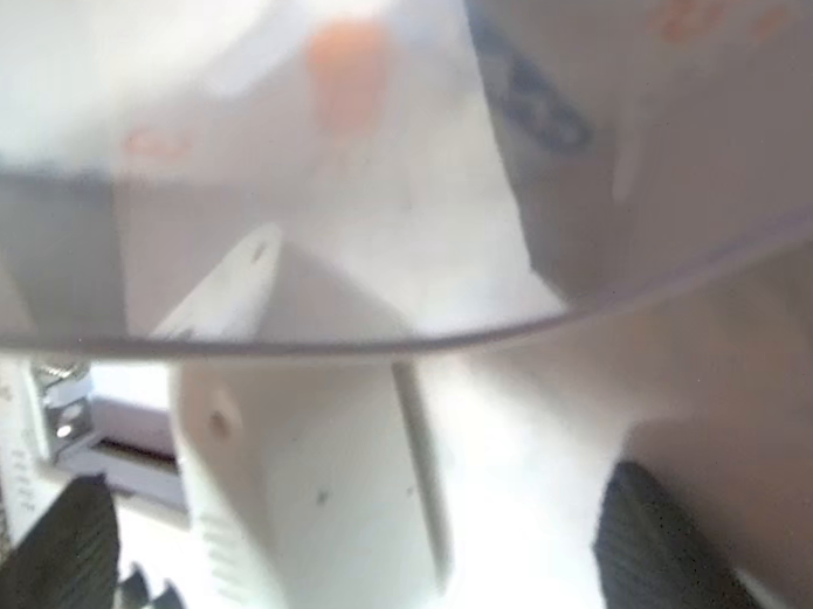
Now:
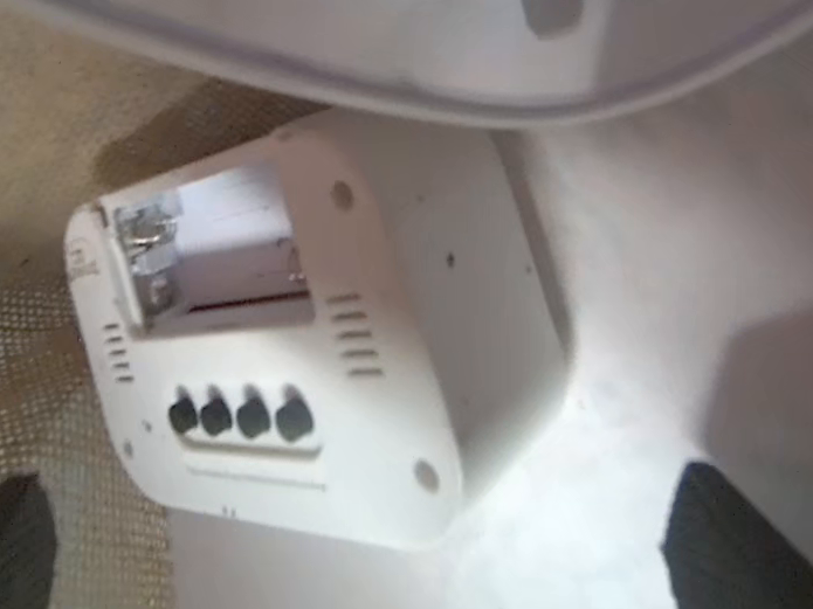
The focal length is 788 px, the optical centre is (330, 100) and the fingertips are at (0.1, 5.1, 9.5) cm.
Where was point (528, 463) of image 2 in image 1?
out of view
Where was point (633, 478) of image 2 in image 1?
out of view
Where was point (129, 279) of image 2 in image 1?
[39, 411]
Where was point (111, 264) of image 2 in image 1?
[23, 394]
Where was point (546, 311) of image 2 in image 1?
[425, 533]
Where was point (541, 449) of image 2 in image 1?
out of view
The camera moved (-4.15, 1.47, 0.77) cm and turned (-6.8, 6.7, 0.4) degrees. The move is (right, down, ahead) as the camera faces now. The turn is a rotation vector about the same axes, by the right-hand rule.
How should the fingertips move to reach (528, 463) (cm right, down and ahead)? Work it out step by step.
In image 1: out of view, so can't triangulate
Estimated depth ≈ 14.0 cm
Right of the camera ≈ 3.5 cm
Down from the camera ≈ 6.0 cm
Offset = (right, down, depth) − fingertips = (3.5, 6.0, 14.0) − (0.1, 5.1, 9.5) = (3.4, 0.9, 4.5) cm
Between the fingers? no
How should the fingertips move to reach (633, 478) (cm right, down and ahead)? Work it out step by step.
In image 1: out of view, so can't triangulate
Estimated depth ≈ 12.8 cm
Right of the camera ≈ 4.9 cm
Down from the camera ≈ 5.7 cm
Offset = (right, down, depth) − fingertips = (4.9, 5.7, 12.8) − (0.1, 5.1, 9.5) = (4.8, 0.6, 3.3) cm
Between the fingers? no
